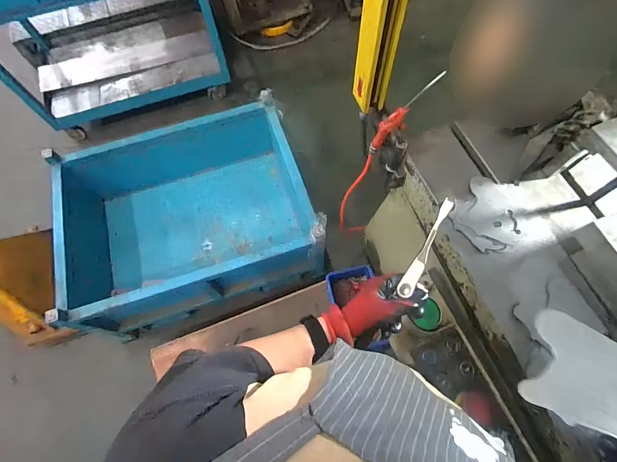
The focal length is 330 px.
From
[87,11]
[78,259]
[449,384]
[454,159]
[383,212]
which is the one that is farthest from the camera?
[87,11]

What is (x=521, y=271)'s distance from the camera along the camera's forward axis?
655 millimetres

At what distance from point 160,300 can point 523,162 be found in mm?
1496

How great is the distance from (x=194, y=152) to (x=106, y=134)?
0.858 metres

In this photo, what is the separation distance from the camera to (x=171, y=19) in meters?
2.146

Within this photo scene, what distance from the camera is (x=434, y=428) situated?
311 mm

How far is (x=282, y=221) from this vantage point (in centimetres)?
159.0

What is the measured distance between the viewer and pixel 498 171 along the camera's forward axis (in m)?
0.769

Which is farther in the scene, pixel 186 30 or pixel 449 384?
pixel 186 30

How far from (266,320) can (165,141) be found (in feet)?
3.247

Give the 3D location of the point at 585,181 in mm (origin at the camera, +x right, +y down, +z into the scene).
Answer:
(643, -114, 773)

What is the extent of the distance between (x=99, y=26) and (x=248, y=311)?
2.034 m

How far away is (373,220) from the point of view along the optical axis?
1.279 meters

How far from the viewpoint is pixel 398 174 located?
0.827m

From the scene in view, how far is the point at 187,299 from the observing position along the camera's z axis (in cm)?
158.6

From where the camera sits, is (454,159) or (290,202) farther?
(290,202)

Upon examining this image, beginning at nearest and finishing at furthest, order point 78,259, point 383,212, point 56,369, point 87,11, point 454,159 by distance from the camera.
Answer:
point 454,159
point 383,212
point 78,259
point 56,369
point 87,11

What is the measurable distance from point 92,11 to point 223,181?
157.0 cm

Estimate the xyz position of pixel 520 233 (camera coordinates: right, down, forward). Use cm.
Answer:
(43.8, 0.4, 68.8)

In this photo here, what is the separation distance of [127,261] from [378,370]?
1504 millimetres

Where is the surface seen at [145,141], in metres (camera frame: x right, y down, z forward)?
(-0.790, -0.433, 1.608)

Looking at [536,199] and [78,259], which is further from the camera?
[78,259]

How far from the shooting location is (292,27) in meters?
2.309
